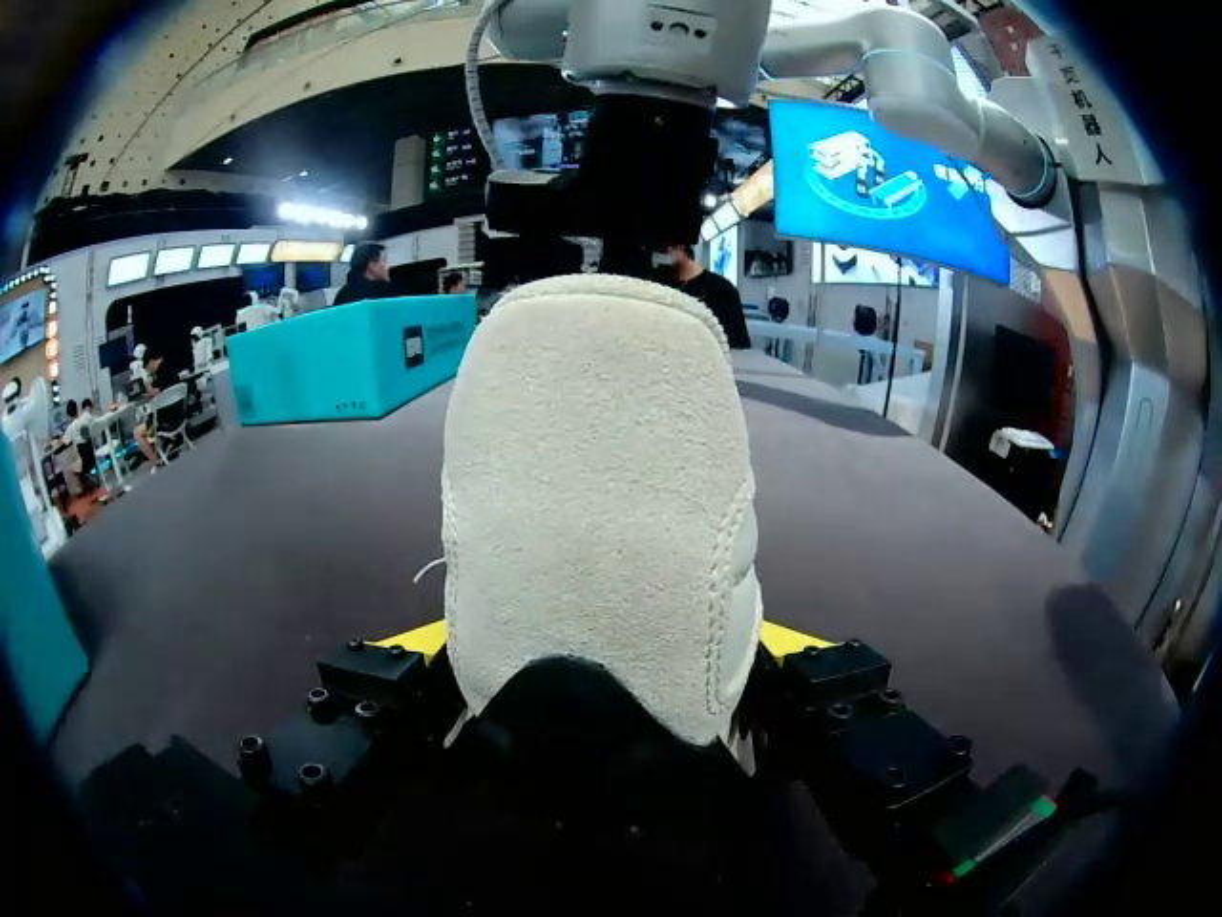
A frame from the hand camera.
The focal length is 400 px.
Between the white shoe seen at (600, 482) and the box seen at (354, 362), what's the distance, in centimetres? 45.0 cm.
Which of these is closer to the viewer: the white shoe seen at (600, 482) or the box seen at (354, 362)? The white shoe.
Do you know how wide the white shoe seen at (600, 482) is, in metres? 0.059 m.
